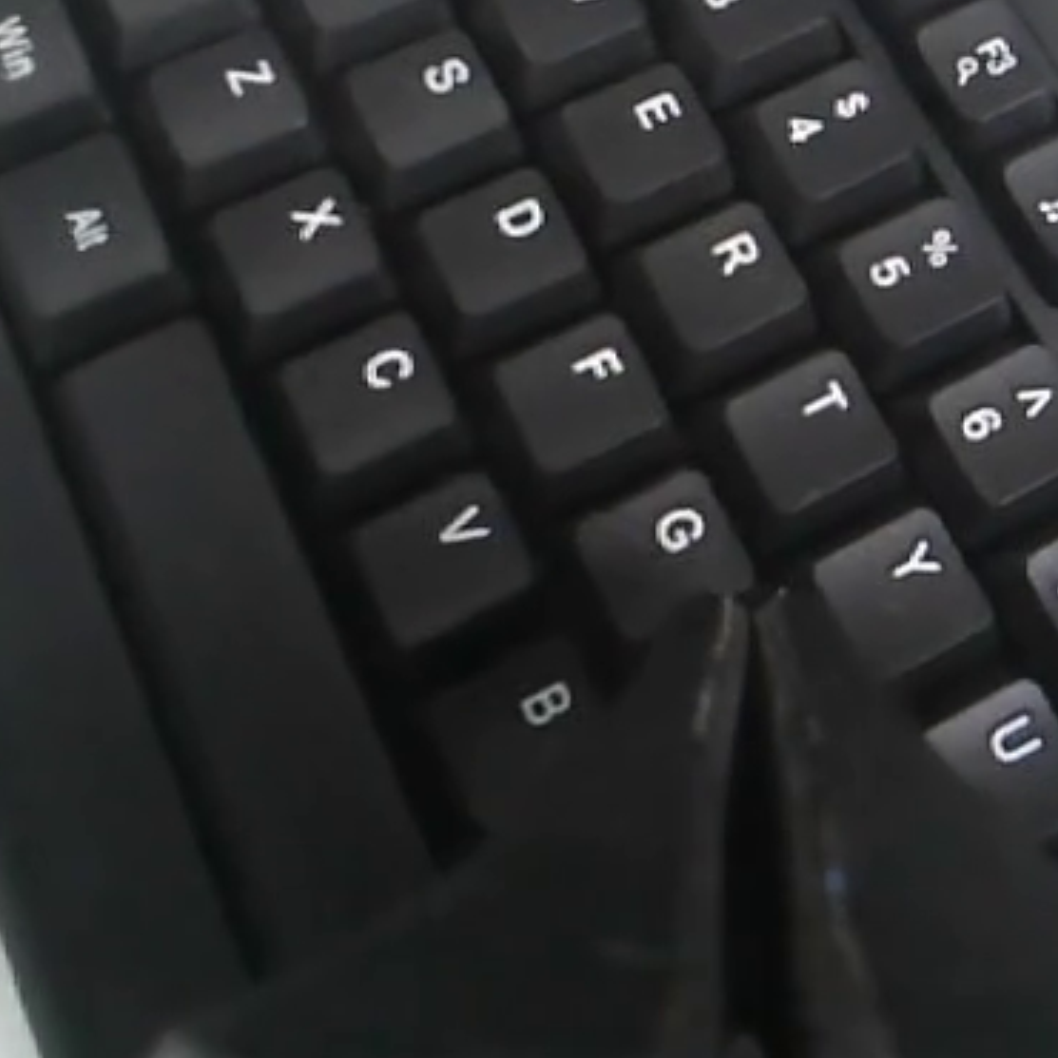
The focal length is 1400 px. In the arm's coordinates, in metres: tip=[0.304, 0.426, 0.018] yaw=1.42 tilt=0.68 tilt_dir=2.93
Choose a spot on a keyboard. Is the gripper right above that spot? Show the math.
Keyboard: pixel (443, 212)
Where the gripper would land: (738, 779)
Offset right in the image ~ -0.032 m
Offset up in the image ~ 0.057 m
Image right, in the arm's axes = (cos(yaw), sin(yaw)) = (cos(1.42), sin(1.42)) = (0.150, 0.989)
Image up, in the arm's axes = (-sin(yaw), cos(yaw)) = (-0.989, 0.150)
Move = offset right * image right + offset up * image up = -0.032 * (0.150, 0.989) + 0.057 * (-0.989, 0.150) = (-0.061, -0.023) m
Goal = tip + move = (0.304, 0.426) + (-0.061, -0.023) = (0.243, 0.403) m
Distance to move = sqrt((-0.061)**2 + (-0.023)**2) = 0.065 m
Lined up (within 0.02 m)? 0.065 >= 0.02, so no
